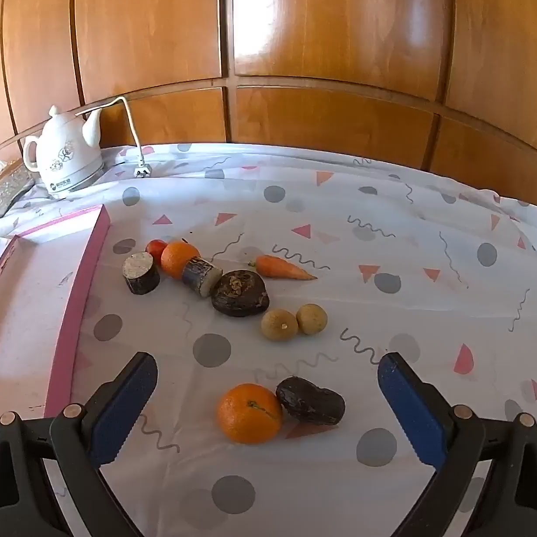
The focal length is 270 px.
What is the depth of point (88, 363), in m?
0.185
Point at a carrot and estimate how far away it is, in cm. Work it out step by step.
Location: (268, 265)
Opposite edges: (250, 262), (310, 274)
Size in the image = sqrt((310 - 250)^2 + (274 - 262)^2) = 61 px
Physical size ≈ 6.0 cm
Depth = focal length * physical size / size in the image = 270 * 6.0 / 61 = 26.6 cm
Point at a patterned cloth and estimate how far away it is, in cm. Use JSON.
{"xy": [438, 271], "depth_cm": 27.4}
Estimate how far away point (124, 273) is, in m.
0.232
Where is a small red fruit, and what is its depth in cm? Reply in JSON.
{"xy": [154, 247], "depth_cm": 26.1}
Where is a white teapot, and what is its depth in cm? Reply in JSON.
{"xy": [67, 157], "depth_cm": 38.2}
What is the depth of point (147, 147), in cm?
48.2
